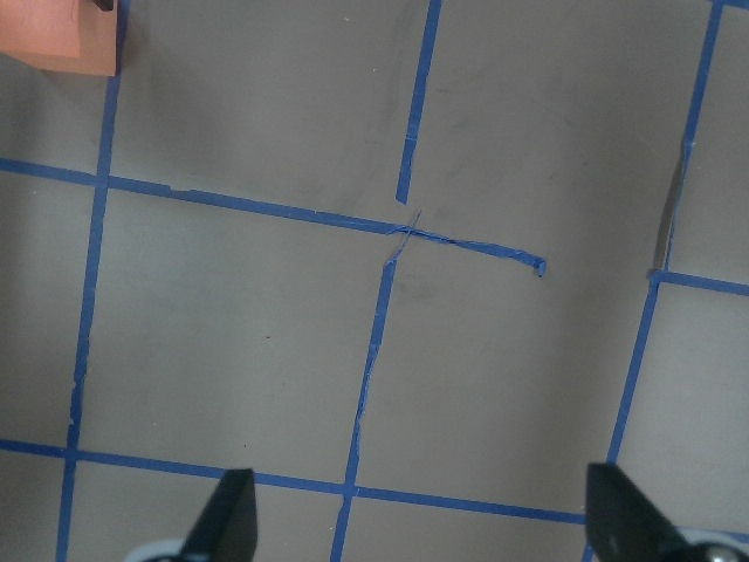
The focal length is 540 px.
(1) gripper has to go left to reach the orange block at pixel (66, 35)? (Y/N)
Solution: Y
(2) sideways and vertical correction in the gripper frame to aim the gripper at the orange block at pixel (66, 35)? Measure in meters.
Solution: left: 0.227 meters, up: 0.204 meters
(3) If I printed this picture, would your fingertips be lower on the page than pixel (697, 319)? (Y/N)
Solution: Y
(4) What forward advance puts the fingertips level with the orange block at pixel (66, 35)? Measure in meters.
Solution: 0.230 meters
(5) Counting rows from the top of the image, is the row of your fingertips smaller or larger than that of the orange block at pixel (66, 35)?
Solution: larger
